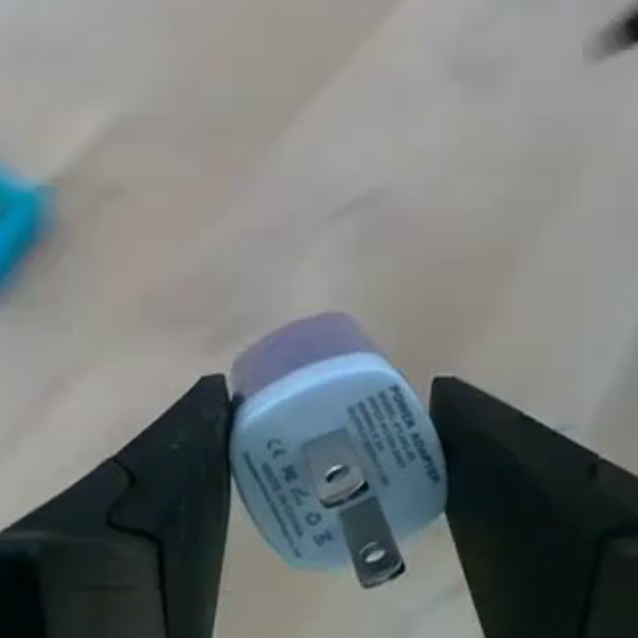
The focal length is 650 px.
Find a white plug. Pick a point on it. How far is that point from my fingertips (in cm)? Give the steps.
Where the fingertips would meet: pixel (329, 400), depth ≈ 11.0 cm
White plug: pixel (336, 462), depth ≈ 9.1 cm
Forward = object depth - fingertip depth = 9.1 - 11.0 = -1.9 cm
Right of the fingertips ≈ -0.1 cm
Down from the fingertips ≈ 0.6 cm
Distance = √(forward² + right² + down²) = √((-1.9)² + (-0.1)² + 0.6²) = 2.0 cm
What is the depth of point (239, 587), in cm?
17.4
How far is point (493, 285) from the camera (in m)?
0.217
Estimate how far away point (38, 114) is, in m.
0.208
